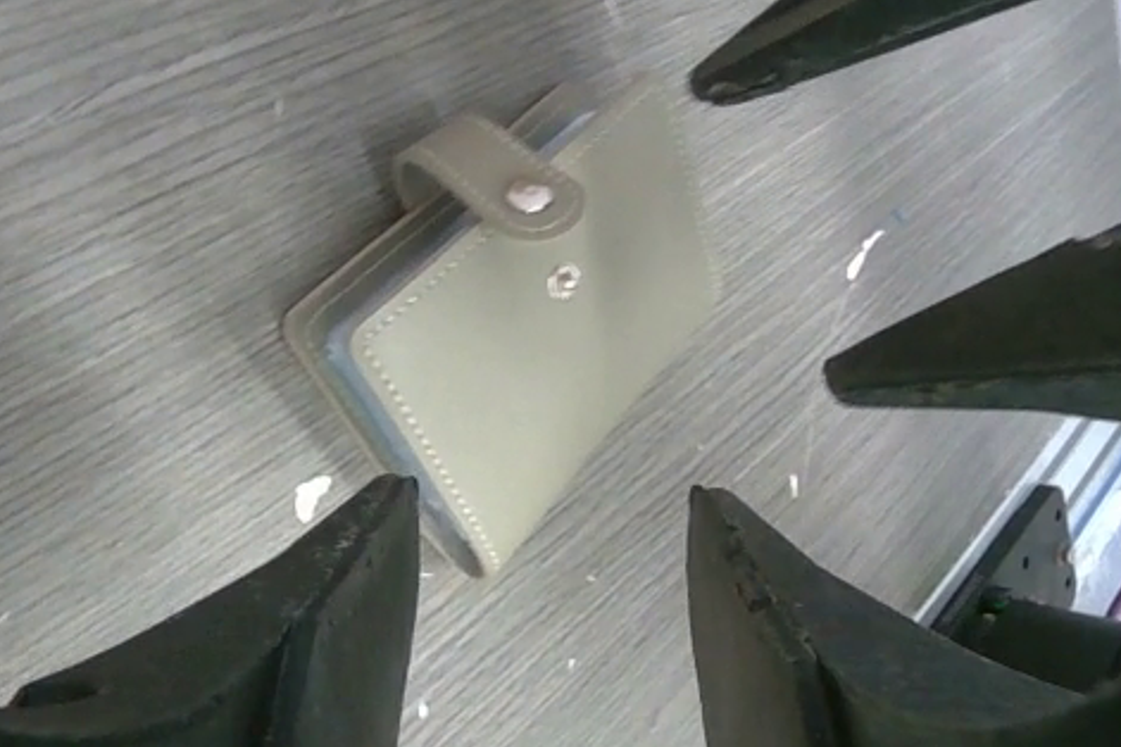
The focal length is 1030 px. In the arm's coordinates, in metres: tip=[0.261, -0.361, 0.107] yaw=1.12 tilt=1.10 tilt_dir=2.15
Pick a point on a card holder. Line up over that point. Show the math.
Card holder: pixel (493, 331)
Where the gripper would land: (254, 466)
Gap right in the image ≈ 0.040 m
Gap up in the image ≈ 0.028 m
Image right, in the arm's axes = (cos(yaw), sin(yaw)) = (cos(1.12), sin(1.12)) = (0.436, 0.900)
Image up, in the arm's axes = (-sin(yaw), cos(yaw)) = (-0.900, 0.436)
Move = gap right × image right + gap up × image up = 0.040 × (0.436, 0.900) + 0.028 × (-0.900, 0.436) = (-0.008, 0.048) m
Target = tip + move = (0.261, -0.361) + (-0.008, 0.048) = (0.253, -0.313) m
Distance to move = √((-0.008)² + 0.048²) = 0.049 m
Lined up already (within 0.02 m)? 0.049 ≥ 0.02, so no
